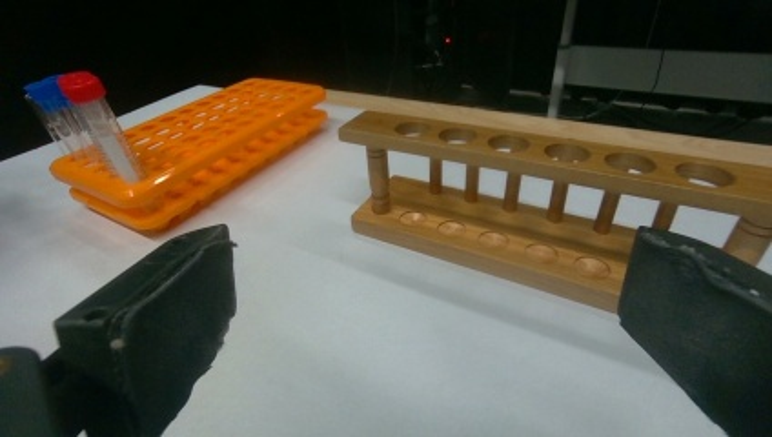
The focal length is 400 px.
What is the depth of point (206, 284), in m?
0.074
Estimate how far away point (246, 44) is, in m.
1.521
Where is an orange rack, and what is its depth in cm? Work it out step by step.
Pixel: (204, 144)
Edge pixels: (86, 204), (313, 109)
Size in pixels = √((313 - 86)² + (204 - 109)²) = 246 px
Real size ≈ 23.4 cm
Depth = focal length · real size / size in pixels = 400 · 23.4 / 246 = 38.0 cm
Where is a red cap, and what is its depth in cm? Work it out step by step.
Pixel: (81, 86)
Edge pixels: (62, 91), (99, 82)
Size in pixels = √((99 - 62)² + (91 - 82)²) = 38 px
Real size ≈ 2.3 cm
Depth = focal length · real size / size in pixels = 400 · 2.3 / 38 = 24.2 cm
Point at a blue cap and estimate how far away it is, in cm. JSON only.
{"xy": [44, 91], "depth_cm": 28.2}
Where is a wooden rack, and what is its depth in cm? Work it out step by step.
Pixel: (556, 250)
Edge pixels: (539, 286), (562, 137)
Size in pixels = √((562 - 539)² + (286 - 137)²) = 151 px
Real size ≈ 8.9 cm
Depth = focal length · real size / size in pixels = 400 · 8.9 / 151 = 23.6 cm
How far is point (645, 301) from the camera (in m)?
0.079
